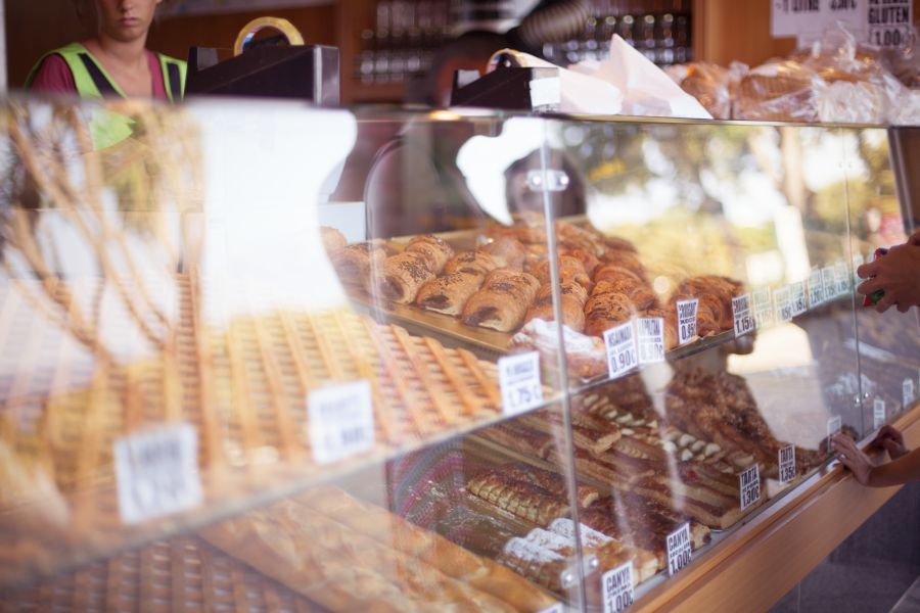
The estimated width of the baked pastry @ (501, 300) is 3.0in.
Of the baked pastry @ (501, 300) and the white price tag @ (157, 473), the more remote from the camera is the baked pastry.
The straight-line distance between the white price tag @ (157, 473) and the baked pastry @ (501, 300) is 25.3in.
